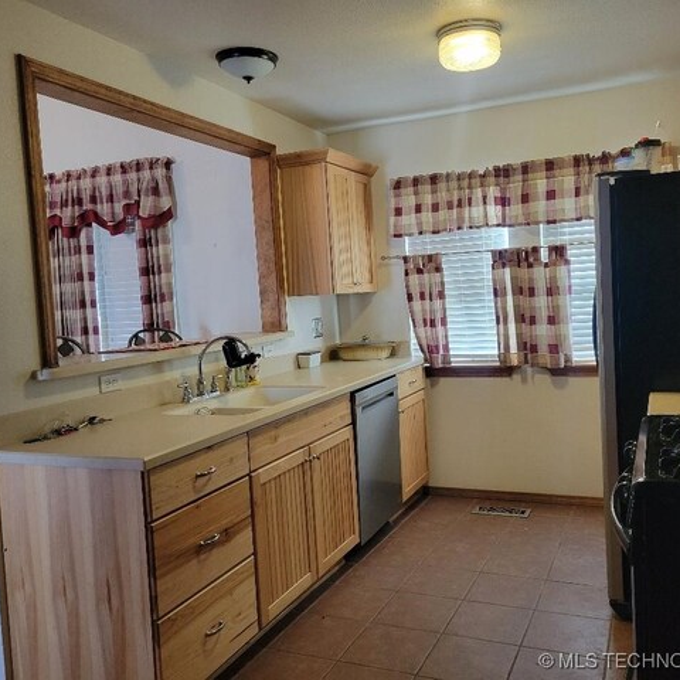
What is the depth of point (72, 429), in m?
2.336
